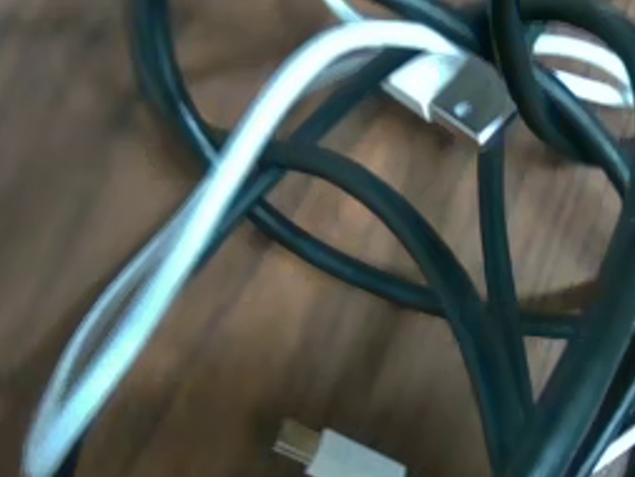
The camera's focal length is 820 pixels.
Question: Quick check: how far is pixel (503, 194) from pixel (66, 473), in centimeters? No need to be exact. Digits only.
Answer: 10

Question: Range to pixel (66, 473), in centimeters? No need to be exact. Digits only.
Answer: 16

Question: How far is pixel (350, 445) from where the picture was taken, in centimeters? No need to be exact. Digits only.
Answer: 15

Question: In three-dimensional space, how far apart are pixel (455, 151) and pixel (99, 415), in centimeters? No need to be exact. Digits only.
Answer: 9

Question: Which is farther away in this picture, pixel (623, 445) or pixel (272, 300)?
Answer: pixel (272, 300)

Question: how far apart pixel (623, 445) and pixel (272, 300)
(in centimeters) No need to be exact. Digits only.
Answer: 7

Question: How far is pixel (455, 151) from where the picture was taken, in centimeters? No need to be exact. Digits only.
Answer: 16

